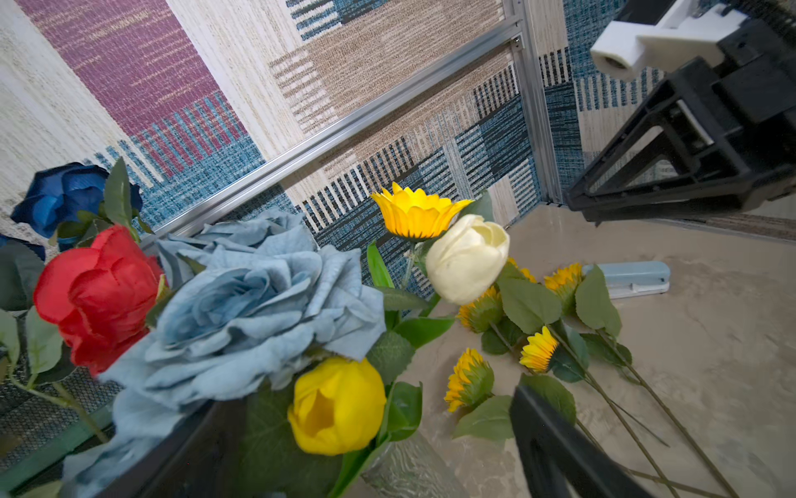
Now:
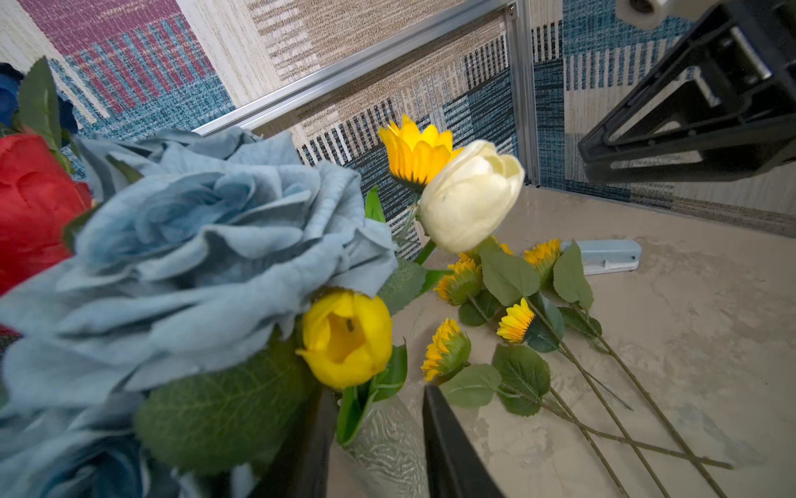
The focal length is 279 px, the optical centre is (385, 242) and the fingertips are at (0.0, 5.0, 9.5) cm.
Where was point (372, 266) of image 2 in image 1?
[361, 332]
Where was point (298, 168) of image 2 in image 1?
[306, 254]
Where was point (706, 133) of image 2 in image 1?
[668, 189]
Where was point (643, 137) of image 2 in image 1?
[618, 189]
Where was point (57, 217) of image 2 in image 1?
[136, 289]
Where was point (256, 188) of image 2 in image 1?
[271, 280]
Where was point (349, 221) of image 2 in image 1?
[346, 293]
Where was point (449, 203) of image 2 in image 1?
[452, 269]
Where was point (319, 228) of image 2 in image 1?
[317, 307]
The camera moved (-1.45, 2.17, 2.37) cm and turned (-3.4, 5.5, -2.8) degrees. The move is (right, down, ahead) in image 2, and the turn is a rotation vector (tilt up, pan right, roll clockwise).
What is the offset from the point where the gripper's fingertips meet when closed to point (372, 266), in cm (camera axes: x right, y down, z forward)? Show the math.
In image 1: (361, 332)
Lens distortion: small, but non-square pixels can throw off triangulation
Depth by eye ≈ 8.0 cm
Right of the camera = (x - centre x) · depth / focal length = (372 - 385) · 8.0 / 279 = -0.4 cm
Down from the camera = (y - centre y) · depth / focal length = (266 - 242) · 8.0 / 279 = 0.7 cm
From the fingertips = (right, down, depth) - fingertips = (-0.4, 0.7, 8.0) - (0.0, 5.0, 9.5) = (-0.4, -4.3, -1.5) cm
Between the fingers? no
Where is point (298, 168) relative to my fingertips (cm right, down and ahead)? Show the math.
In image 1: (306, 254)
Lens distortion: small, but non-square pixels can throw off triangulation
Depth by eye ≈ 8.6 cm
Right of the camera ≈ -2.7 cm
Down from the camera ≈ -2.1 cm
From the fingertips = (right, down, depth) - fingertips = (-2.7, -2.1, 8.6) - (0.0, 5.0, 9.5) = (-2.7, -7.1, -0.9) cm
Between the fingers? no
